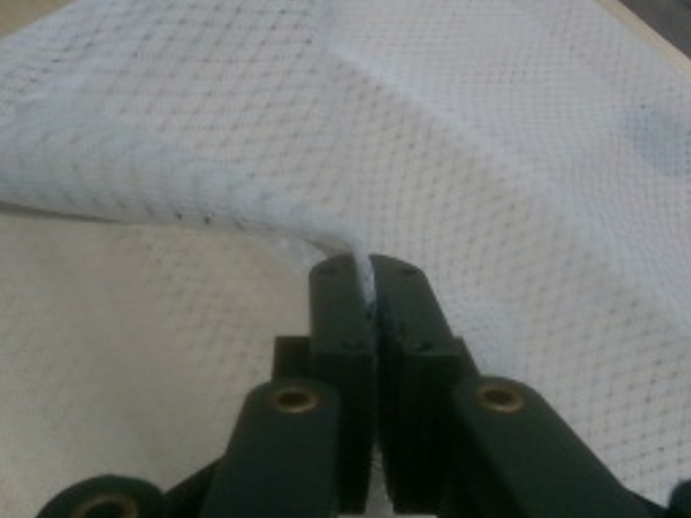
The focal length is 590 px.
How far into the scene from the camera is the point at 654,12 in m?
1.696

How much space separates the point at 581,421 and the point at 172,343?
14.5 centimetres

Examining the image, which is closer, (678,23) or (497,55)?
(497,55)

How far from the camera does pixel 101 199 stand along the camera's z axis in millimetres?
138

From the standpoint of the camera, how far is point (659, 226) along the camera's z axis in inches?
10.54

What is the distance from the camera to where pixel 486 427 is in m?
0.065

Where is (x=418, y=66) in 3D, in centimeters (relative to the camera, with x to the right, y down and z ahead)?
(3.4, -9.0, 27.8)

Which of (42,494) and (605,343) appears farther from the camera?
(605,343)

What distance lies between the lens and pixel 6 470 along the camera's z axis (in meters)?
0.153

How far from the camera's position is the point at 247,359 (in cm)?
18.8

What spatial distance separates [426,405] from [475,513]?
0.054 feet

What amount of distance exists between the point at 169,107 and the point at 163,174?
0.038 meters

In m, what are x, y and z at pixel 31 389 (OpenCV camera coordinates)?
(-0.092, 0.038, 0.165)

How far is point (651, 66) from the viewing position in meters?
0.331

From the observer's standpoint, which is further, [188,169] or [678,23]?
[678,23]

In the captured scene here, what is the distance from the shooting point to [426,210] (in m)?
0.239

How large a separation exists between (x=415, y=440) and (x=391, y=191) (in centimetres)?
16.8

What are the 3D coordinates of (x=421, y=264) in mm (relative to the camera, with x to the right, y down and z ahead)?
(29, 2, 228)

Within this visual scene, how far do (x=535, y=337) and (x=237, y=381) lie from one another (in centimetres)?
11.4

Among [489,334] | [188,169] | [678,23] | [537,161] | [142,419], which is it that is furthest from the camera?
[678,23]

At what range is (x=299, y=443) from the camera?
6.2 centimetres

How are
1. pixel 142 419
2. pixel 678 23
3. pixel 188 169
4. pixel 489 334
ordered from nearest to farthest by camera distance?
pixel 188 169, pixel 142 419, pixel 489 334, pixel 678 23

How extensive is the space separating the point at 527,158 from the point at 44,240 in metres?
0.195
